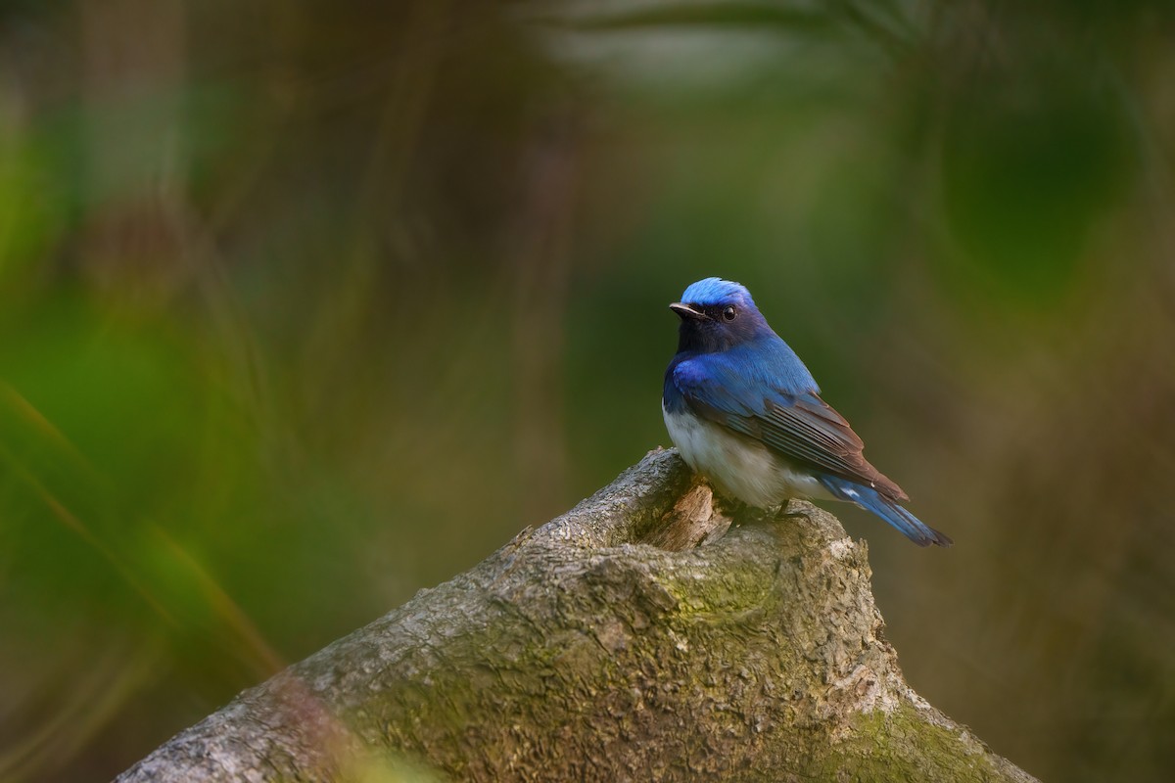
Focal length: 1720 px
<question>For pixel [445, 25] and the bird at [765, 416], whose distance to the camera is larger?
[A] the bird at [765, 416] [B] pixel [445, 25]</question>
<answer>A</answer>
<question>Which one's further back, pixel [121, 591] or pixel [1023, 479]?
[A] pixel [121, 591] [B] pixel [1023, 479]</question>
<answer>B</answer>
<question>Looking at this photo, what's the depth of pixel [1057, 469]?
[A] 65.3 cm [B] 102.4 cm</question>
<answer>A</answer>
